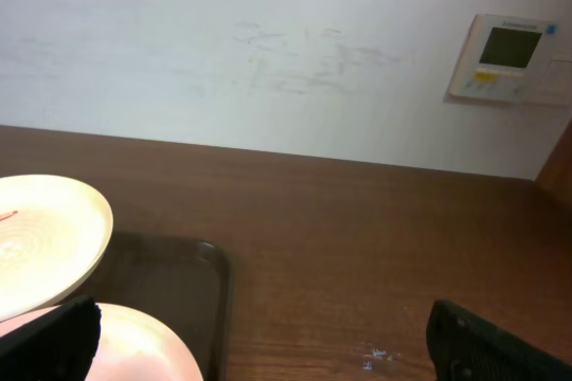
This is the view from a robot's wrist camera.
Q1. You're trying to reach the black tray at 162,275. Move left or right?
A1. left

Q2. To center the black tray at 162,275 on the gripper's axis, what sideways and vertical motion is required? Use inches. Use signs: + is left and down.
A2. [3.9, 5.7]

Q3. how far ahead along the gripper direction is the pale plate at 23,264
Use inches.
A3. 7.0

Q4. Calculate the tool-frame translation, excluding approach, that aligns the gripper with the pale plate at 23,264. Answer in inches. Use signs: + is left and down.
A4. [8.5, 4.7]

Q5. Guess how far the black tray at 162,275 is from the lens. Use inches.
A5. 13.1

